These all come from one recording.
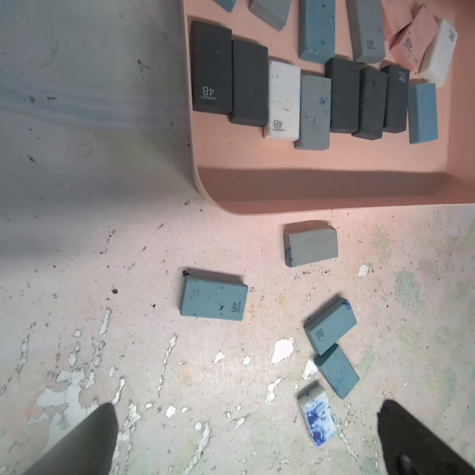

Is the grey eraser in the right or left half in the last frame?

right

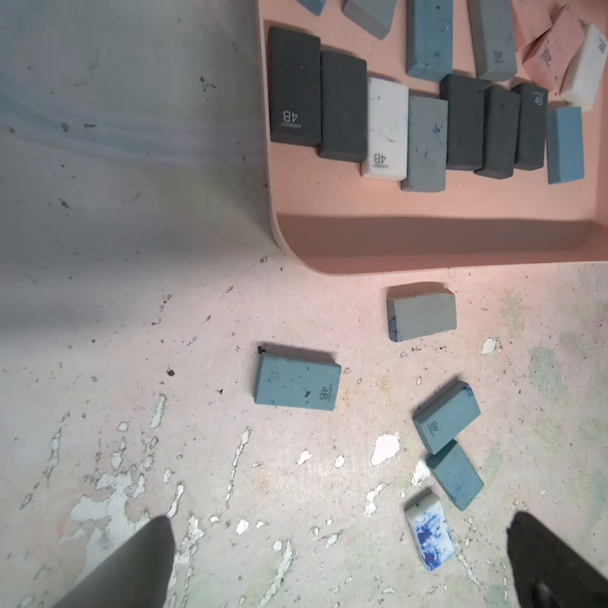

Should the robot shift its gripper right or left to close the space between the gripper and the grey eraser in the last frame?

right

